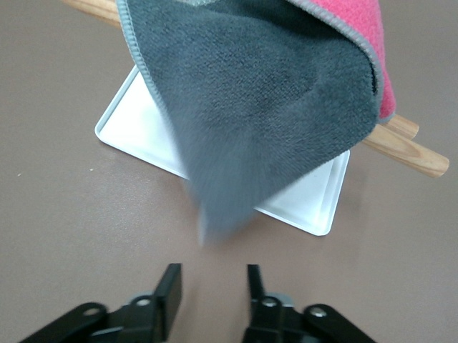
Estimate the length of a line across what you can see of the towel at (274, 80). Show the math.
True size ≈ 11.8 cm
Edge pixels: (166, 121), (381, 41)
Apparent size = √((381 - 166)² + (121 - 41)²) = 229 px
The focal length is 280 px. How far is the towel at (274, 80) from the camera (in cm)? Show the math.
Depth = focal length × true size / apparent size = 280 × 11.8 / 229 = 14.4 cm
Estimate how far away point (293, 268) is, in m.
0.25
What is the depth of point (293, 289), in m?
0.24
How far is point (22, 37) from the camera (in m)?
0.26
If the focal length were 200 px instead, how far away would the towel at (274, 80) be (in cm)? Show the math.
Depth = focal length × true size / apparent size = 200 × 11.8 / 229 = 10.3 cm
